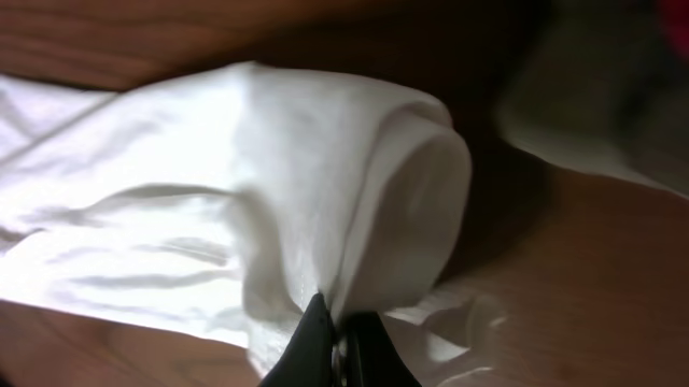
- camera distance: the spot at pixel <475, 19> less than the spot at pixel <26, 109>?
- yep
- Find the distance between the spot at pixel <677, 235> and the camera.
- 0.149 m
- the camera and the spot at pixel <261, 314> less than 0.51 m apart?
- yep
